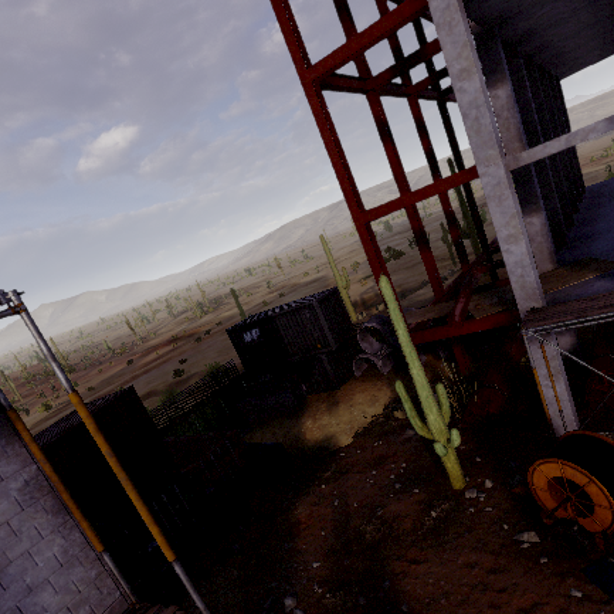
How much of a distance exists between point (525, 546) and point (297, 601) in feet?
18.3

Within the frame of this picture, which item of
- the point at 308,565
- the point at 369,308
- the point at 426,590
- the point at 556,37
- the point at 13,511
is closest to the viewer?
the point at 13,511

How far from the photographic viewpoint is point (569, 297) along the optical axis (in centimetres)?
1184

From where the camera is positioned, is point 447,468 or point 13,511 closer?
point 13,511

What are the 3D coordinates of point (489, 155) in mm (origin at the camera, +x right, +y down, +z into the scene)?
(4521, -3632, 11132)

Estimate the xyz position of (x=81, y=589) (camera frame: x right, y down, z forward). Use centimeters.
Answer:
(-277, 353, 559)

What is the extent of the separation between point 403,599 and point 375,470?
5864mm

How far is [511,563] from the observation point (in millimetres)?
8769

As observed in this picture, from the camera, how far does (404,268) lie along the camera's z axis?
7847 centimetres

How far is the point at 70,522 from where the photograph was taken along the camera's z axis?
5727 mm

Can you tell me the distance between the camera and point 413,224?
16997 millimetres

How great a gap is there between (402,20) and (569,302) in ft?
25.9

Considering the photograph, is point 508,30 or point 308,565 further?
point 508,30

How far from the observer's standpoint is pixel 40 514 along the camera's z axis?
5531mm

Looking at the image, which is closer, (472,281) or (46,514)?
(46,514)

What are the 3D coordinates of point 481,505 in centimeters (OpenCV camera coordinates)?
(456, 518, 1087)

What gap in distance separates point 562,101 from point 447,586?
103 feet

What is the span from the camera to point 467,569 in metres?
9.11

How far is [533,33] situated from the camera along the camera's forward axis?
662 inches

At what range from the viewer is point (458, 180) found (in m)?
11.8

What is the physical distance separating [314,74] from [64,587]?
41.6 ft

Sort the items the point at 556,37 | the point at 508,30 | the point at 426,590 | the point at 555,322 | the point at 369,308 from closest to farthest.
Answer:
the point at 426,590 < the point at 555,322 < the point at 508,30 < the point at 556,37 < the point at 369,308

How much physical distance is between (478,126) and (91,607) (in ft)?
39.1
